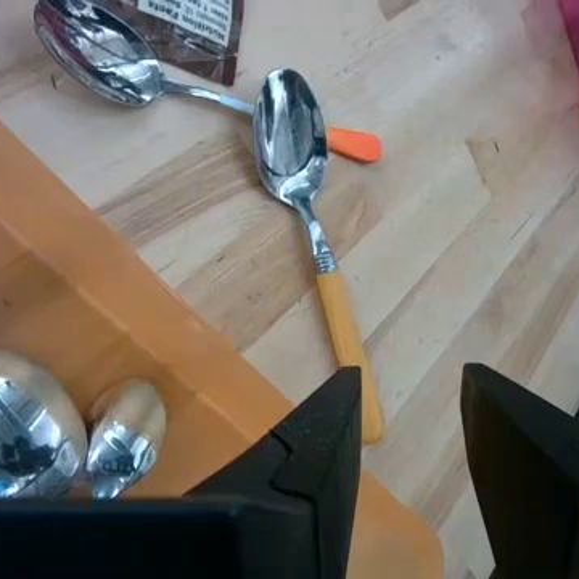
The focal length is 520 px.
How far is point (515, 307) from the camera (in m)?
0.371
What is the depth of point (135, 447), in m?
0.196
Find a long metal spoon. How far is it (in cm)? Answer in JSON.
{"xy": [127, 412], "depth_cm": 19.9}
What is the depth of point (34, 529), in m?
0.036
